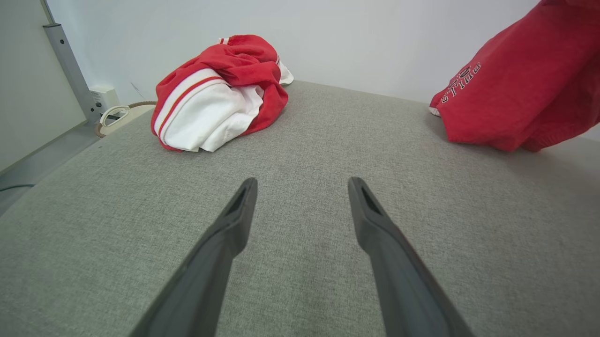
- Can you tell me which is farther away, the point at x=481, y=215 or the point at x=405, y=16?
- The point at x=405, y=16.
- Can you tell me which is farther away, the point at x=325, y=113 or the point at x=229, y=140?
- The point at x=325, y=113.
- Can you tell me which is farther away, the garment at x=516, y=84 or the point at x=229, y=53?
- The point at x=229, y=53.
- Can you tell me which is farther away, the point at x=170, y=194 or the point at x=495, y=128?
- The point at x=495, y=128.
